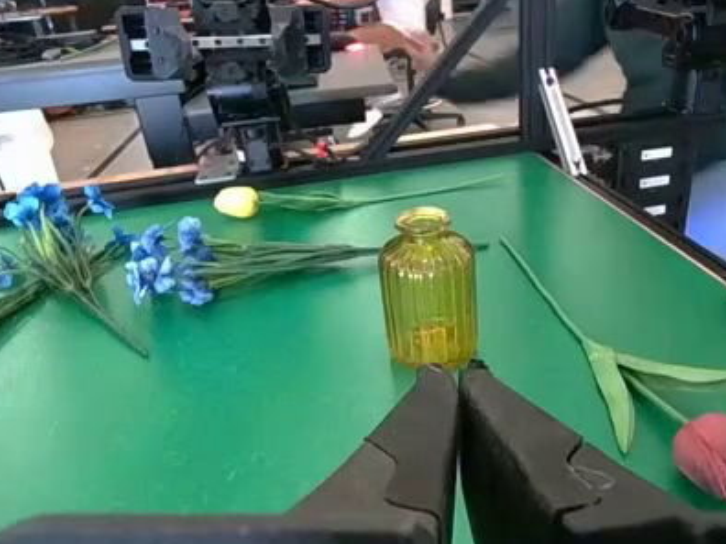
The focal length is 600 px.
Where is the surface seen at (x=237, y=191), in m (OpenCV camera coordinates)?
(-0.138, -0.089, 0.670)

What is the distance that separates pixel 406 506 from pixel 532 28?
76.3cm

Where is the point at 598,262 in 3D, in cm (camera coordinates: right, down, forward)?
(19.9, -0.8, 48.8)

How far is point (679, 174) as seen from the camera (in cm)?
82.7

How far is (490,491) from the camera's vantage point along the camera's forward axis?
7.8cm

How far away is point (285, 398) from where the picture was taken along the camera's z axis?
0.38 m

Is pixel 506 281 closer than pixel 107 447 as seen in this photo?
No

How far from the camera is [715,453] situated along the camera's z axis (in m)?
0.26

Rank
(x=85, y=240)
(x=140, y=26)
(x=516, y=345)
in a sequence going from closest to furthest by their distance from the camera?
1. (x=516, y=345)
2. (x=140, y=26)
3. (x=85, y=240)

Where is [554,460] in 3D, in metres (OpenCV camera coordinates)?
(0.022, 0.022, 0.067)

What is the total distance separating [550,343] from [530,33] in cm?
48.1

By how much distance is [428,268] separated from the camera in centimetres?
35.0

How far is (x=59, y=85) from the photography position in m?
0.99

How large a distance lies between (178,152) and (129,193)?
308 mm

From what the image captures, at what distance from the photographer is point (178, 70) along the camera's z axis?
559 millimetres

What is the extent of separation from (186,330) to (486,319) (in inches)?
9.10

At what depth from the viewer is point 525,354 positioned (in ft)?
1.27

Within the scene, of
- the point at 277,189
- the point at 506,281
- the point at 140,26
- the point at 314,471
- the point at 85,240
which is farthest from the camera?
the point at 277,189

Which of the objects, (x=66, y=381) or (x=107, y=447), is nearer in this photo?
(x=107, y=447)

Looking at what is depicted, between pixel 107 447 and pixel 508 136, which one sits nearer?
pixel 107 447

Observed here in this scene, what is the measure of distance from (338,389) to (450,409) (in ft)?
0.99

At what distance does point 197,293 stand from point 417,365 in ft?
0.66

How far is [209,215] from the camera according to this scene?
0.70 meters
